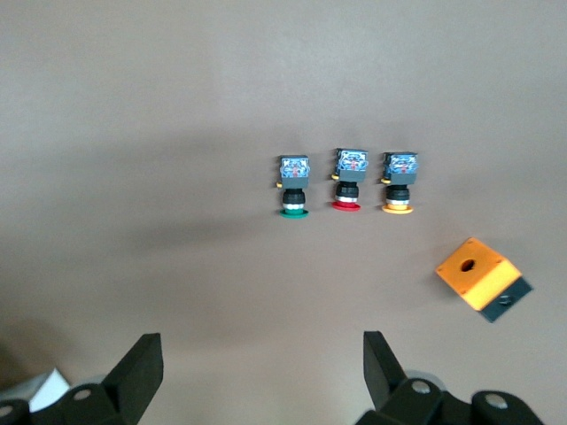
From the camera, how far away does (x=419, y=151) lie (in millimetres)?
444

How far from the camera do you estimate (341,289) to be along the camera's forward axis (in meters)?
0.501

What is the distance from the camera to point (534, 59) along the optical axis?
0.416 m

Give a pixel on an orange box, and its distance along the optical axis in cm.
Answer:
(484, 274), 43.0 cm

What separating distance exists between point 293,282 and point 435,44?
35.3cm

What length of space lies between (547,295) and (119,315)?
650mm

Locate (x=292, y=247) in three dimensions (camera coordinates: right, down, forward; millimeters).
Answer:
(10, 46, 475)

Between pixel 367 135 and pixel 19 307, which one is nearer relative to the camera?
pixel 367 135

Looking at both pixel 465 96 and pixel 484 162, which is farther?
pixel 484 162

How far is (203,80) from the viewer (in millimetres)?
399

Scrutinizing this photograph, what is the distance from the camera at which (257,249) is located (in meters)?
0.472

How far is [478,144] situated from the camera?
44.6 cm

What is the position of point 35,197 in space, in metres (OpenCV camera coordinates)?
(-0.315, -0.021, 0.429)

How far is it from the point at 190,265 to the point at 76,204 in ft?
0.538

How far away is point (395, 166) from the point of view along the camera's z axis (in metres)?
0.418

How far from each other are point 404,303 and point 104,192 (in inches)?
17.68

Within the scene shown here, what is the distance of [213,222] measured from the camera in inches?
17.95

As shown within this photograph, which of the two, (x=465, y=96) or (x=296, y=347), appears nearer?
(x=465, y=96)
